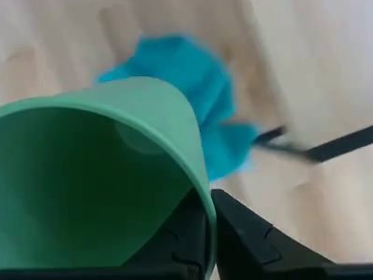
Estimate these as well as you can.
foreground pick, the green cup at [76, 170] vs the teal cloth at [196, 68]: The green cup.
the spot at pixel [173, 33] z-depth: 14.3 inches.
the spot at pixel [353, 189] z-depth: 14.8 inches.
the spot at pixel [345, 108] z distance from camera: 8.8 inches.
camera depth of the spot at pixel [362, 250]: 15.0 inches.
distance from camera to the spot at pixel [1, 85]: 14.3 inches.
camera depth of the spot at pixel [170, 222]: 3.0 inches.
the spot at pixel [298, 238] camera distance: 15.0 inches.
